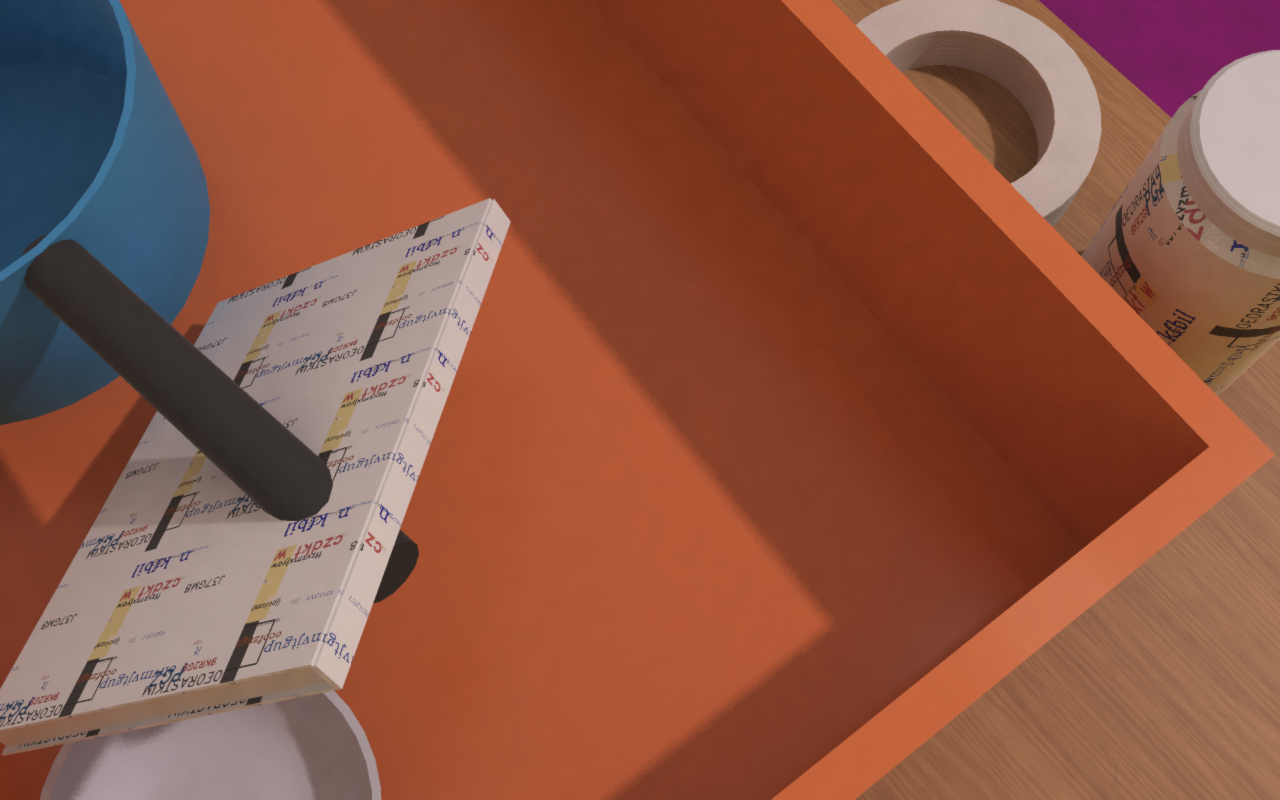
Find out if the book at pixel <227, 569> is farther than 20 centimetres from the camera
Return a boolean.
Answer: true
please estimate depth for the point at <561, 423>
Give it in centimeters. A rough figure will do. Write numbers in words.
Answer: fifty-two centimetres
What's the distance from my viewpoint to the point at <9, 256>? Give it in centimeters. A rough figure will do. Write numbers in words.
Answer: fifty-four centimetres
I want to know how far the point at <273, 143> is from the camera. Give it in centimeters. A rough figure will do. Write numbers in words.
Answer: fifty-six centimetres
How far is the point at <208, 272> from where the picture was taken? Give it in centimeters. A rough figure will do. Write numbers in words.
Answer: fifty-four centimetres
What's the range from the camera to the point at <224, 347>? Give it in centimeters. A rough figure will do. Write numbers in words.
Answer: forty-nine centimetres
